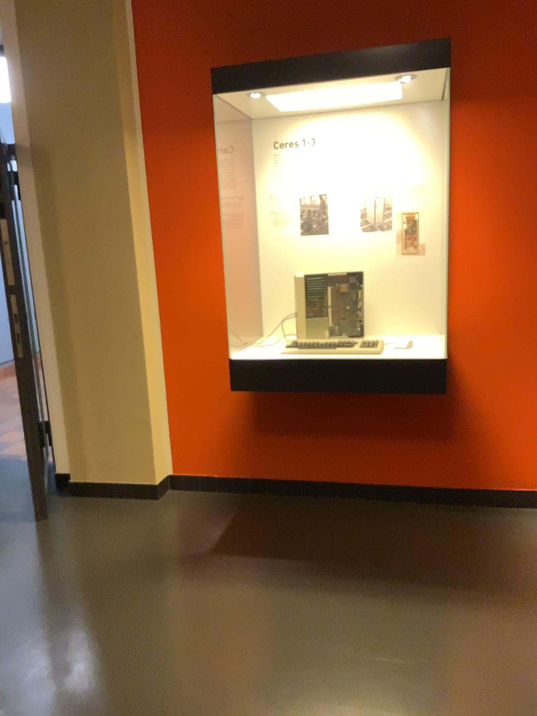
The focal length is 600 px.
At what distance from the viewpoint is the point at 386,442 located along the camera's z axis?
10.3 ft

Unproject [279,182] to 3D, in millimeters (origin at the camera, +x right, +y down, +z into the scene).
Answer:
(62, -844, 2992)

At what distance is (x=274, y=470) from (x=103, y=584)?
1.15 metres

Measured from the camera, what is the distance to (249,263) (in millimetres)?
3121

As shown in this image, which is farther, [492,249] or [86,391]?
[86,391]

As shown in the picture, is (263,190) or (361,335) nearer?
(361,335)

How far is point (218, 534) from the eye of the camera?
290cm

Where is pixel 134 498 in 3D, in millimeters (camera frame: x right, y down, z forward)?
(-755, 838, 3385)

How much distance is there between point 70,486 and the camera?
139 inches

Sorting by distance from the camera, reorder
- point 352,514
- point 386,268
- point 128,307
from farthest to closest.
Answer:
1. point 128,307
2. point 352,514
3. point 386,268

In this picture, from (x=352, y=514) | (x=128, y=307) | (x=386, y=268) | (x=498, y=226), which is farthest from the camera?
(x=128, y=307)

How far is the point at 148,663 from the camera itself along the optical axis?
2.02 meters

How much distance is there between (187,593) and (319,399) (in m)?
1.19

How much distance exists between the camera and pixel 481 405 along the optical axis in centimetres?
298

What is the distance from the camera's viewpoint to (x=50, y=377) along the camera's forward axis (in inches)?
138

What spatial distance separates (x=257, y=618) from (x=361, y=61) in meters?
2.17

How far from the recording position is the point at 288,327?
3.04m

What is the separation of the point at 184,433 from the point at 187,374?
0.35 meters

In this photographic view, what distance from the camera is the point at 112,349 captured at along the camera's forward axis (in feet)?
10.7

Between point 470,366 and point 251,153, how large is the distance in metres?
1.52

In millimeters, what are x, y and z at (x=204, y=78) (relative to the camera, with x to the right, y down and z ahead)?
(-317, -1364, 2994)

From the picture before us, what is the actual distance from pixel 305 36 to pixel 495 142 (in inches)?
40.7

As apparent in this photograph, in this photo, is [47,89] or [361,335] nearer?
[361,335]
